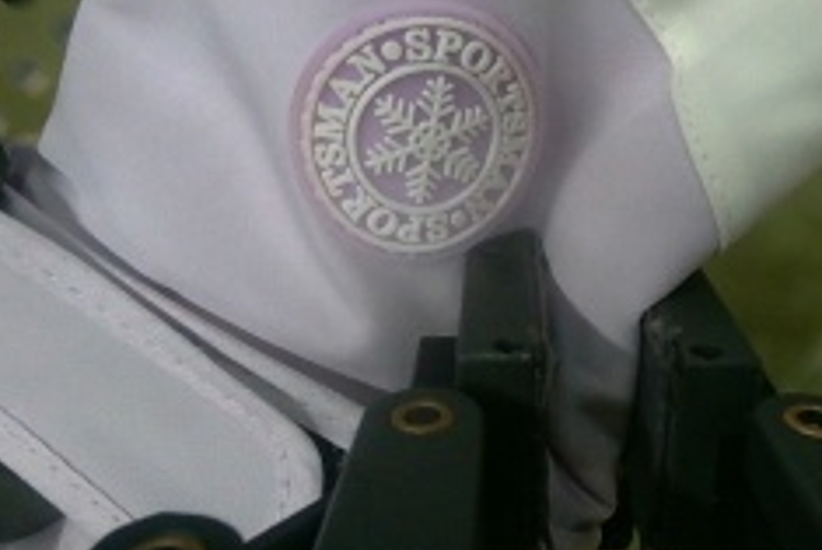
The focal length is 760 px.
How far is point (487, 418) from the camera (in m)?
0.078
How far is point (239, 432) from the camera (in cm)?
9.3
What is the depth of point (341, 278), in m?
0.093
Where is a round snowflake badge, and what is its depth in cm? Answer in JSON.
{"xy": [414, 113], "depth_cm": 8.6}
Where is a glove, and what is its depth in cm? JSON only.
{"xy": [424, 47], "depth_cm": 8.4}
